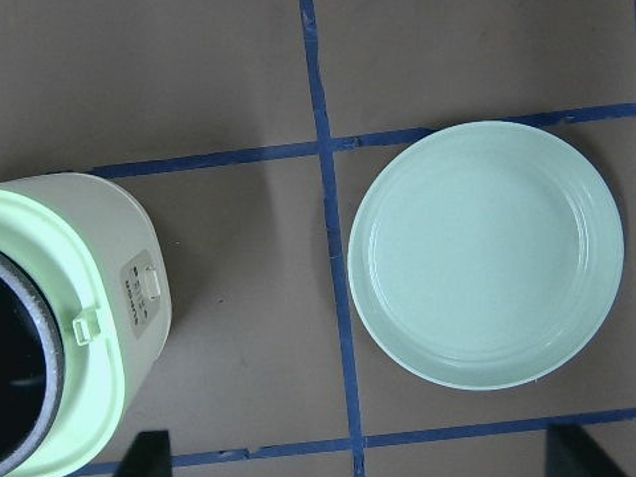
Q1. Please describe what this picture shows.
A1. A pale round plate and a partly visible white appliance with a light green rim and a dark interior rest on a brownish-grey surface marked with a grid of blue lines, with dark gripper tips at the bottom edge.

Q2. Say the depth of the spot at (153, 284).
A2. Around 39.2 cm

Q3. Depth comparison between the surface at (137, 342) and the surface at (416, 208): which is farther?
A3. The surface at (416, 208)

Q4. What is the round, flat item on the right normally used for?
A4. It is normally used for serving or holding food.

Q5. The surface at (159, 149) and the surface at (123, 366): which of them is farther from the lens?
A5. The surface at (159, 149)

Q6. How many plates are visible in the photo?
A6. One plate

